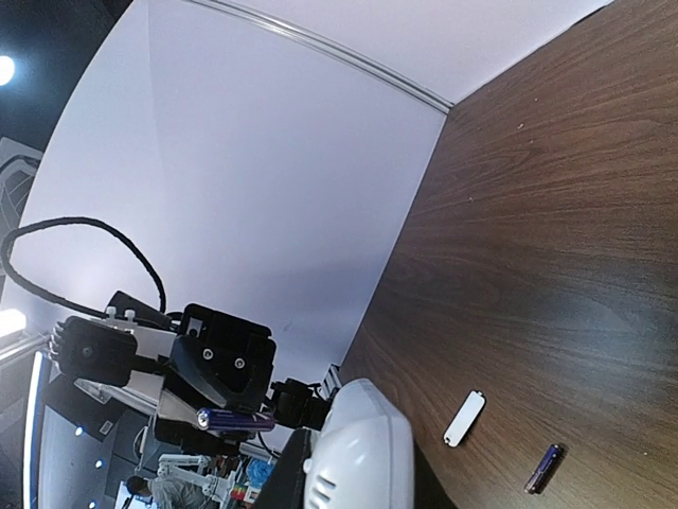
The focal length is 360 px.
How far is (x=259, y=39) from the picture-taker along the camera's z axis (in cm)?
80.0

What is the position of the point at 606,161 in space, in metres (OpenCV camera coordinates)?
(0.258, -0.089, 0.281)

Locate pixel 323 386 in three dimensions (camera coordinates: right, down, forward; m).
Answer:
(-0.050, 0.329, 0.842)

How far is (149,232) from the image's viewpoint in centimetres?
76.3

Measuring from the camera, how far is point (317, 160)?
2.728ft

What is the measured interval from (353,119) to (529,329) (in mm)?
688

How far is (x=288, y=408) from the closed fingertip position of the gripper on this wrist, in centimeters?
53.9

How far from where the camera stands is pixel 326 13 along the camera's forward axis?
0.710 meters

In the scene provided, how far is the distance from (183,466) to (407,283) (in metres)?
1.267

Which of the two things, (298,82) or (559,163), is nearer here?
(559,163)

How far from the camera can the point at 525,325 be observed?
0.317 meters

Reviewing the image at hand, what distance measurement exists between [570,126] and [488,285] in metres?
0.220

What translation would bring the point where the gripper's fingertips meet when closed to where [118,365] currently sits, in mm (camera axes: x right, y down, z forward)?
(-140, 14, 91)

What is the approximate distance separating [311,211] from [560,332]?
25.22 inches

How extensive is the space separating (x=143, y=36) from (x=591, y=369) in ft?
3.664

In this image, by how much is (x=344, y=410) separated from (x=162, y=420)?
17.7 cm

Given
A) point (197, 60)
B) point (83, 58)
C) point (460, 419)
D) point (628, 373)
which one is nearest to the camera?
point (628, 373)

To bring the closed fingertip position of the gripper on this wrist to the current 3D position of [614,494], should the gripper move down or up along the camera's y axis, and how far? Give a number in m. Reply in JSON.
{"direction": "down", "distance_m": 0.101}

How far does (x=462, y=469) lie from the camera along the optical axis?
298mm

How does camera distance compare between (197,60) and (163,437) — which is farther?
(197,60)

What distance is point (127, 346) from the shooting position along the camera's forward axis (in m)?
0.189

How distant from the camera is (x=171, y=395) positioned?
0.188m

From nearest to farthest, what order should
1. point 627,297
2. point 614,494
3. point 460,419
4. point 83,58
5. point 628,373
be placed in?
1. point 614,494
2. point 628,373
3. point 627,297
4. point 460,419
5. point 83,58

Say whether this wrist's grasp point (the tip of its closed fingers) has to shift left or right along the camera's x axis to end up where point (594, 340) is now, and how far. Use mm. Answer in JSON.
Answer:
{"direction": "right", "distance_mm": 195}

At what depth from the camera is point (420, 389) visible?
0.449 m

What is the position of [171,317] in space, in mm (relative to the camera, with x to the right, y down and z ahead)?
(-150, 56, 284)

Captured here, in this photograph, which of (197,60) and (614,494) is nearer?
(614,494)
